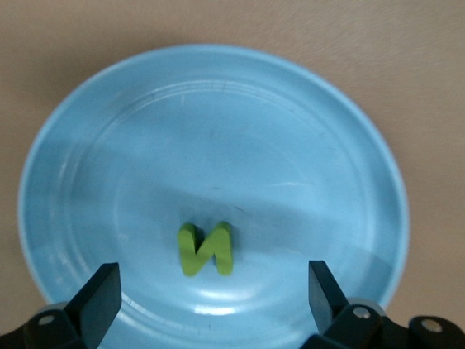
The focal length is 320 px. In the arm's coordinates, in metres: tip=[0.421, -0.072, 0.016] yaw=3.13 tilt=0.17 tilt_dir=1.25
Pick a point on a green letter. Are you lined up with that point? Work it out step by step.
Green letter: pixel (215, 245)
Where the gripper would land: (217, 253)
Offset right in the image: about -0.001 m
Offset up in the image: about 0.004 m
Image right, in the arm's axes = (cos(yaw), sin(yaw)) = (cos(3.13), sin(3.13)) = (-1.000, 0.012)
Image up, in the arm's axes = (-sin(yaw), cos(yaw)) = (-0.012, -1.000)
Move = offset right * image right + offset up * image up = -0.001 * (-1.000, 0.012) + 0.004 * (-0.012, -1.000) = (0.001, -0.004) m
Goal = tip + move = (0.421, -0.072) + (0.001, -0.004) = (0.422, -0.076) m
Distance to move = sqrt(0.001^2 + (-0.004)^2) = 0.004 m
Lined up (within 0.02 m)? 0.004 < 0.02, so yes
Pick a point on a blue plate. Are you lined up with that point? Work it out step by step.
Blue plate: pixel (203, 136)
Where the gripper would land: (217, 253)
Offset right in the image: about -0.007 m
Offset up in the image: about 0.064 m
Image right, in the arm's axes = (cos(yaw), sin(yaw)) = (cos(3.13), sin(3.13)) = (-1.000, 0.012)
Image up, in the arm's axes = (-sin(yaw), cos(yaw)) = (-0.012, -1.000)
Move = offset right * image right + offset up * image up = -0.007 * (-1.000, 0.012) + 0.064 * (-0.012, -1.000) = (0.006, -0.064) m
Goal = tip + move = (0.421, -0.072) + (0.006, -0.064) = (0.427, -0.136) m
Distance to move = sqrt(0.006^2 + (-0.064)^2) = 0.064 m
Lined up (within 0.02 m)? 0.064 >= 0.02, so no
